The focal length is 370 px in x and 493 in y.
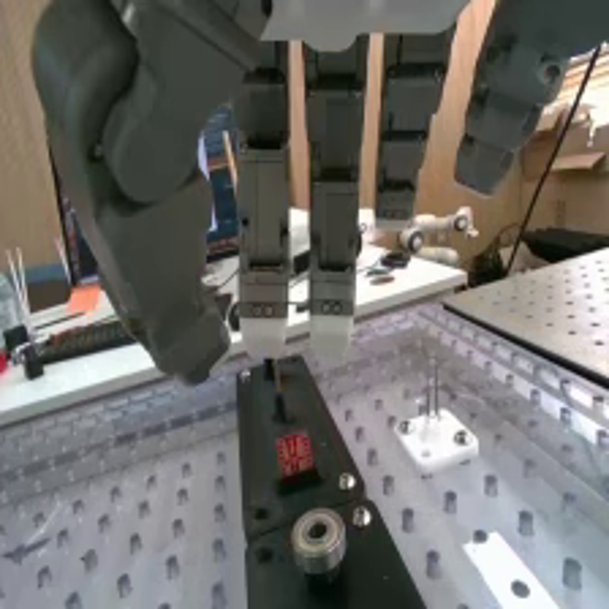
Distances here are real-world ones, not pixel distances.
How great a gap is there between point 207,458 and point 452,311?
1.004ft

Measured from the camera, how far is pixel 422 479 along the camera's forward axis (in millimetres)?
211

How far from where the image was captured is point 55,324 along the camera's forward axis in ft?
3.90

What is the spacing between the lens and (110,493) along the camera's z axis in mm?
257

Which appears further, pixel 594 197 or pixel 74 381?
pixel 594 197

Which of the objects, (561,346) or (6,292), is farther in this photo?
(6,292)

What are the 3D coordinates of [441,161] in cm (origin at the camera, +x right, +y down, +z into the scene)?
(102.5, -82.0, 285.2)

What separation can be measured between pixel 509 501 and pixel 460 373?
0.12 m

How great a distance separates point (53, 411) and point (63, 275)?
6.328 feet

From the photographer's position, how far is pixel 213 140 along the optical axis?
997 millimetres

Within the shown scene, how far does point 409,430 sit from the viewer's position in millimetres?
238

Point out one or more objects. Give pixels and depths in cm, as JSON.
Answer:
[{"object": "black strip", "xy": [373, 577], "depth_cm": 15.7}, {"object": "white plate", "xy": [436, 441], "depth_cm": 22.5}, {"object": "metal bearing", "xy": [319, 539], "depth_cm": 15.8}, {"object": "thin upright rod", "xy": [278, 395], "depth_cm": 29.1}]

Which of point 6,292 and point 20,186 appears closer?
point 6,292

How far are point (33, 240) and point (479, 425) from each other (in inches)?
115.57

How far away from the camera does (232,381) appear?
1.235 feet

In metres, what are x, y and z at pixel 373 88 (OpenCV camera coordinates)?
(0.466, -1.155, 2.645)

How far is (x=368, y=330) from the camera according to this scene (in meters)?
0.43

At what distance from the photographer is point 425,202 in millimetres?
2859
